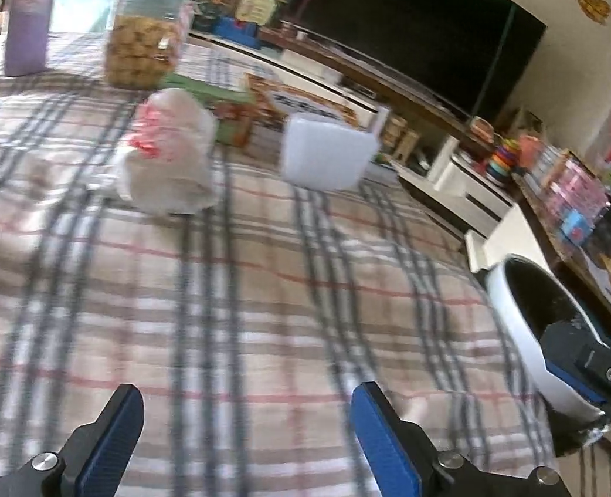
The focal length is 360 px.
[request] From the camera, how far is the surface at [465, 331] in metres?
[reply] 0.250
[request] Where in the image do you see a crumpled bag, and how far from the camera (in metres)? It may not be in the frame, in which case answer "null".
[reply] [169, 160], 0.192 meters
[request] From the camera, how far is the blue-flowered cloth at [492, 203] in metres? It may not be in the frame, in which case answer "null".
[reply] null
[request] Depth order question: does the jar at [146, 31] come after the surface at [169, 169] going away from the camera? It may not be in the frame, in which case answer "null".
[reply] yes
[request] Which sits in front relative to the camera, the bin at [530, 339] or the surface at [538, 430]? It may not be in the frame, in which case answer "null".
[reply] surface at [538, 430]
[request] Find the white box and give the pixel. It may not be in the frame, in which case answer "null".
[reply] [328, 157]
